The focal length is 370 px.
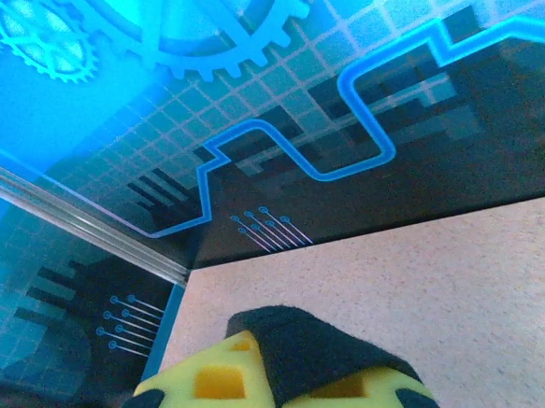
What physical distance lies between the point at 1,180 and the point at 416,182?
762 mm

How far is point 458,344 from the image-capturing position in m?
0.440

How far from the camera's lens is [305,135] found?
0.477 m

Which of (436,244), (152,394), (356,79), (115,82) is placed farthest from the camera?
(436,244)

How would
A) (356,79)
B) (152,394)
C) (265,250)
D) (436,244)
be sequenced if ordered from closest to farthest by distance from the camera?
(152,394)
(356,79)
(436,244)
(265,250)

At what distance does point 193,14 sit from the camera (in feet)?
1.221

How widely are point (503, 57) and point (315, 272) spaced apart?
0.431 meters

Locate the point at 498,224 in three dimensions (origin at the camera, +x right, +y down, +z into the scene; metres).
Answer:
(0.304, 0.028, 0.487)

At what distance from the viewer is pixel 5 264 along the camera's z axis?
70.2 cm

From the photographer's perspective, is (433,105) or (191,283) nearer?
(433,105)

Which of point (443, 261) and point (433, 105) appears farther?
point (443, 261)

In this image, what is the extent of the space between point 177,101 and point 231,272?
0.447 m

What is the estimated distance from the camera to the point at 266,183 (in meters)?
0.579

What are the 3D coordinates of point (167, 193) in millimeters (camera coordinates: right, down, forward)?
(-191, -19, 669)

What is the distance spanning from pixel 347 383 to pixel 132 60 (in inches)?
17.98

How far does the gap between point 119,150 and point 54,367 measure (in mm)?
475

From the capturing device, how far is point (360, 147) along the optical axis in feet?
1.551

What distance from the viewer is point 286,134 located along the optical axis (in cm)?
48.4

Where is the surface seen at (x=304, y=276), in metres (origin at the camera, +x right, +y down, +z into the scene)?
(0.058, 0.134, 0.667)

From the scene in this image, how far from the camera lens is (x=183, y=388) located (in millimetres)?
62

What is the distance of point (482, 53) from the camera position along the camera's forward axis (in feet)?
1.123

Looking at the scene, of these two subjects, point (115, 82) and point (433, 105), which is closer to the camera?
point (433, 105)

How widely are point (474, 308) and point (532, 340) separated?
0.224ft
